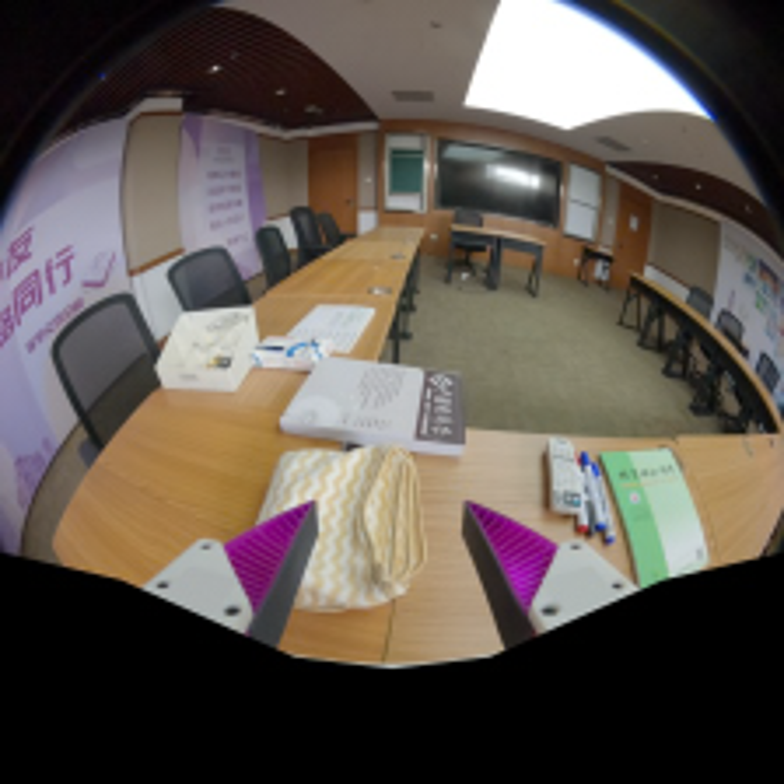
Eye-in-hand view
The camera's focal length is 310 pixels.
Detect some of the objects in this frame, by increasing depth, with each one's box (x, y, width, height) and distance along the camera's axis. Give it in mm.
1. yellow white striped cloth: [259, 448, 168, 164], 259 mm
2. thick gray book: [280, 357, 186, 98], 488 mm
3. white storage box: [158, 308, 101, 84], 557 mm
4. white storage box: [252, 336, 80, 35], 622 mm
5. black mesh chair: [168, 245, 84, 67], 1245 mm
6. black mesh chair: [256, 224, 34, 66], 1720 mm
7. black mesh chair: [290, 206, 39, 60], 2257 mm
8. black mesh chair: [318, 214, 36, 34], 2838 mm
9. wooden desk: [448, 224, 98, 74], 3308 mm
10. black mesh chair: [444, 206, 42, 74], 4084 mm
11. large black screen: [438, 140, 122, 88], 4187 mm
12. wooden door: [308, 133, 49, 101], 4263 mm

